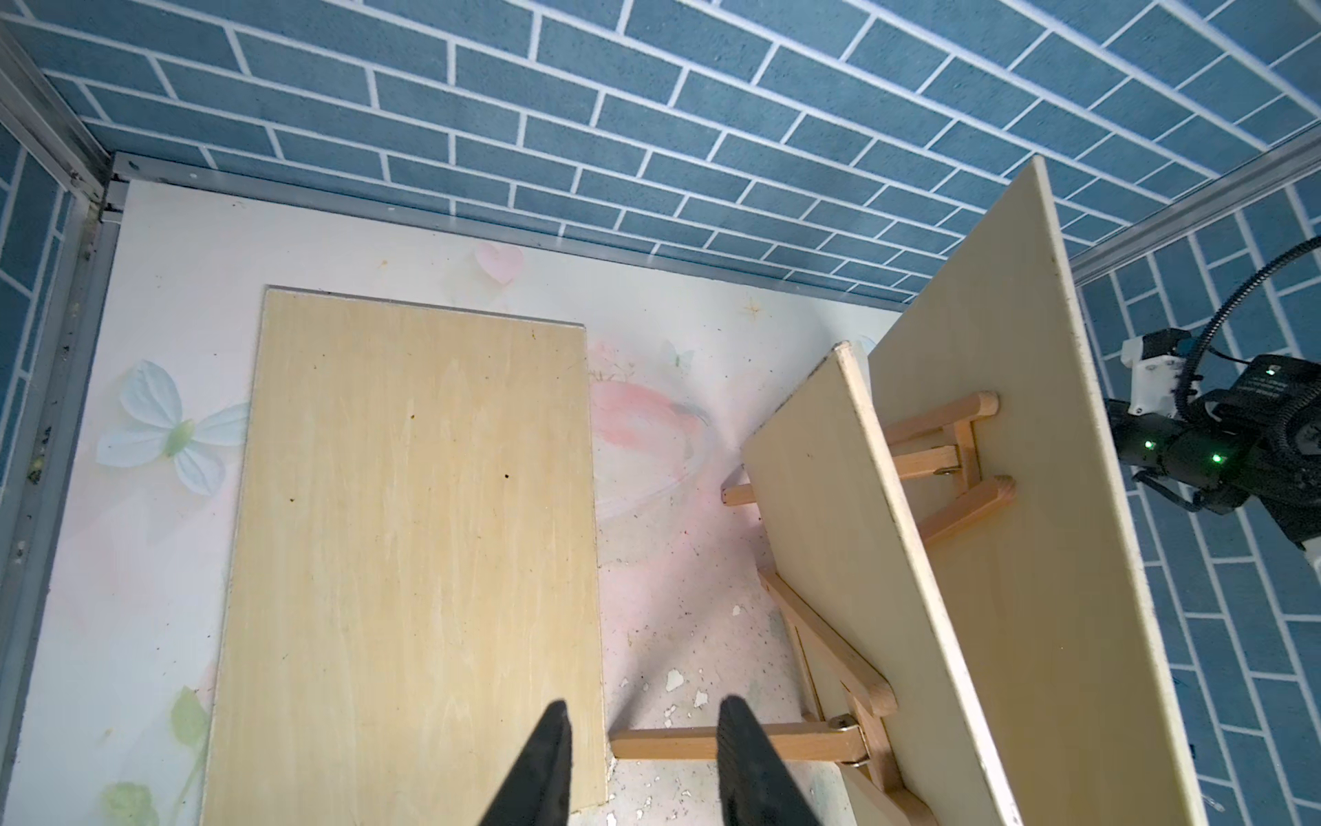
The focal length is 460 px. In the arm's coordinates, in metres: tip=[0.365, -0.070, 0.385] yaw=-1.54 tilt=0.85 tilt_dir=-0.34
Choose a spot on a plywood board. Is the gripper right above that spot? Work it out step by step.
Plywood board: pixel (415, 621)
Going straight down, the gripper lands at: (492, 622)
Offset right in the picture ≈ -0.065 m
Offset up in the picture ≈ 0.002 m
Picture right, in the arm's axes = (cos(yaw), sin(yaw)) = (cos(-1.54), sin(-1.54)) = (0.031, -1.000)
Picture up, in the arm's axes = (-sin(yaw), cos(yaw)) = (1.000, 0.031)
Move = offset right × picture right + offset up × picture up = -0.065 × (0.031, -1.000) + 0.002 × (1.000, 0.031) = (0.000, 0.065) m
Target = tip + move = (0.365, -0.070) + (0.000, 0.065) = (0.365, -0.005) m
Distance to move = √(0.000² + 0.065²) = 0.065 m
Lined up (within 0.02 m)? 0.065 ≥ 0.02, so no
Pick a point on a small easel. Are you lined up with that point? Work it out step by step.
Small easel: pixel (846, 741)
Going straight down, the gripper lands at: (492, 622)
Offset right in the picture ≈ 0.211 m
Offset up in the picture ≈ -0.066 m
Picture right, in the arm's axes = (cos(yaw), sin(yaw)) = (cos(-1.54), sin(-1.54)) = (0.031, -1.000)
Picture up, in the arm's axes = (-sin(yaw), cos(yaw)) = (1.000, 0.031)
Move = offset right × picture right + offset up × picture up = 0.211 × (0.031, -1.000) + (-0.066) × (1.000, 0.031) = (-0.059, -0.213) m
Target = tip + move = (0.365, -0.070) + (-0.059, -0.213) = (0.306, -0.283) m
Distance to move = √((-0.059)² + (-0.213)²) = 0.221 m
Lined up (within 0.02 m)? 0.221 ≥ 0.02, so no
